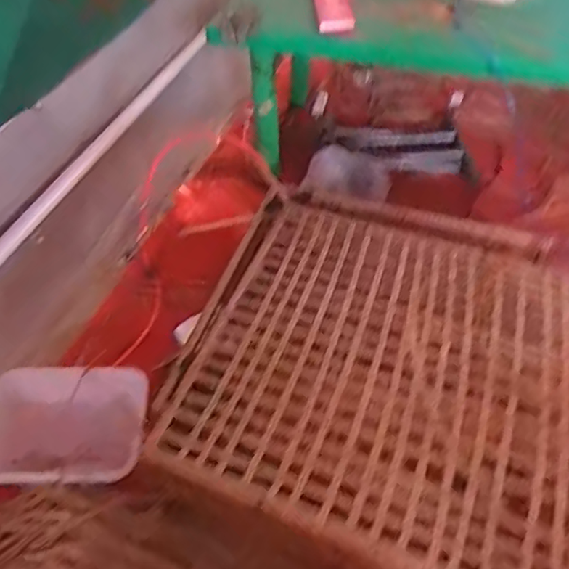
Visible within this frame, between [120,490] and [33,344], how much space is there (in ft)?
0.98

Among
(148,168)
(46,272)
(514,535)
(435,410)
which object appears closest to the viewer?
(514,535)

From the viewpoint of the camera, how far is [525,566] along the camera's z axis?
29.78 inches

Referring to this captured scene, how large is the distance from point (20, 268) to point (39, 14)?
0.56 m

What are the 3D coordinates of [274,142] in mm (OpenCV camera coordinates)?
(-23, -339, 1311)

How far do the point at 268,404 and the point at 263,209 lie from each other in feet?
1.42

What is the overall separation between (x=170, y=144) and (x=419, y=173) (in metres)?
0.66

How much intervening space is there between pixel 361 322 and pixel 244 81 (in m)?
0.74

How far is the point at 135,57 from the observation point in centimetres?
98.9

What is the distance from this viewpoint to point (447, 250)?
43.58 inches

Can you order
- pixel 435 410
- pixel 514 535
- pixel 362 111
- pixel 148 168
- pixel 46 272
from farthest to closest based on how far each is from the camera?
pixel 362 111
pixel 148 168
pixel 46 272
pixel 435 410
pixel 514 535

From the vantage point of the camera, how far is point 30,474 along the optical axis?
880mm

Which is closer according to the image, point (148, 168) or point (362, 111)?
point (148, 168)

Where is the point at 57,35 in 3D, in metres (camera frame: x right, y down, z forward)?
(-0.247, -0.271, 0.575)

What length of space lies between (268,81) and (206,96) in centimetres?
15.2

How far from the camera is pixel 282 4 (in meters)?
1.35

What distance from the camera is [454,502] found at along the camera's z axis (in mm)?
802

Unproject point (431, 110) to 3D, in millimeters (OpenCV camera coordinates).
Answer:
(437, -519, 1650)

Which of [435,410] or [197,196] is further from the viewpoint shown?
[197,196]

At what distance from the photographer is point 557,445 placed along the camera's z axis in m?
0.86

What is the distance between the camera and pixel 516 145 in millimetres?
1466

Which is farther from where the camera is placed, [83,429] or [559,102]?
[559,102]

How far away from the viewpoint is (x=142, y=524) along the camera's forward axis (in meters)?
0.91
